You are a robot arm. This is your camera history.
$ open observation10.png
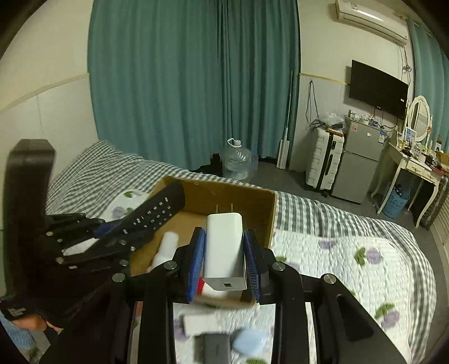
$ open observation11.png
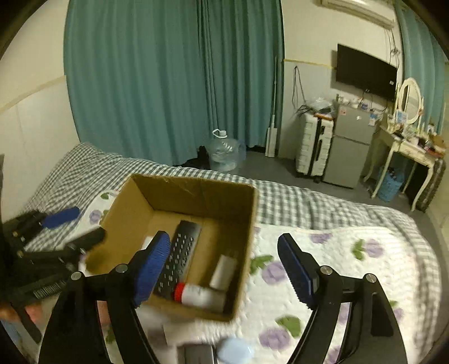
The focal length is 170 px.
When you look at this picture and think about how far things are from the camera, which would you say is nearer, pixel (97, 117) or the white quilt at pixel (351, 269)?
the white quilt at pixel (351, 269)
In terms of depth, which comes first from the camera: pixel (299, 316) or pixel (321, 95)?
pixel (299, 316)
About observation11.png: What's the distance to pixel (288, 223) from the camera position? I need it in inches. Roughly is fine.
~13 in
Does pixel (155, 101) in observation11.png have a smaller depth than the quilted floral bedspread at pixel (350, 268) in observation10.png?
no
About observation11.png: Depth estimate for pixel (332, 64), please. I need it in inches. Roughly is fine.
~46 in
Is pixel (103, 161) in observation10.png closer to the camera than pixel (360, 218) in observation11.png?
no
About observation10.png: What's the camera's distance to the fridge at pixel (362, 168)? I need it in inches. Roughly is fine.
~49 in
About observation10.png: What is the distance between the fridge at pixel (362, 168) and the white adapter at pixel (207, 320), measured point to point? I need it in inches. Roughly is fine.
~68 in
